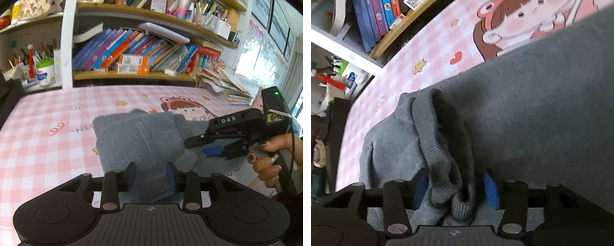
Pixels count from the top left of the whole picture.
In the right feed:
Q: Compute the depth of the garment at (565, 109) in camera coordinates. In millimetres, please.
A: 138 millimetres
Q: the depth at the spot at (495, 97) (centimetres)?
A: 18.4 centimetres
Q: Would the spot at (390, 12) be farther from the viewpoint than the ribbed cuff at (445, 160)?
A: yep
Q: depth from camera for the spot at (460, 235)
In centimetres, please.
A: 5.7 centimetres
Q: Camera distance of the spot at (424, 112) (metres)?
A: 0.150 metres
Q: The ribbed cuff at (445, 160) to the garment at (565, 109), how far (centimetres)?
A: 10.0 centimetres
